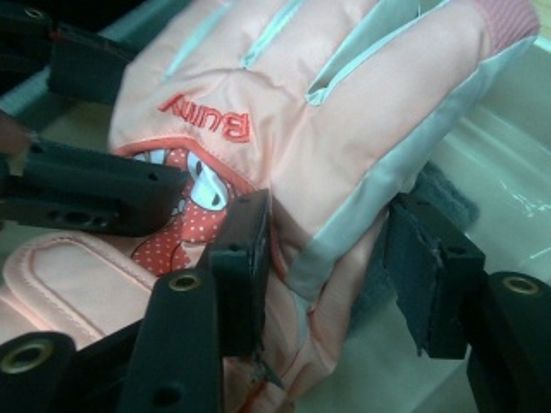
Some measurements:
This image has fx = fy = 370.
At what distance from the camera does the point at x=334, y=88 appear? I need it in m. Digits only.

0.090

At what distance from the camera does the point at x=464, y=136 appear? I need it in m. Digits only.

0.191

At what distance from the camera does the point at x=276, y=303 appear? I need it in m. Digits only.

0.097

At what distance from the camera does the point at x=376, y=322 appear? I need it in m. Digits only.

0.169

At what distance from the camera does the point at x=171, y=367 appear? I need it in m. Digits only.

0.049

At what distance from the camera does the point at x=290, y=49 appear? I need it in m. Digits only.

0.104

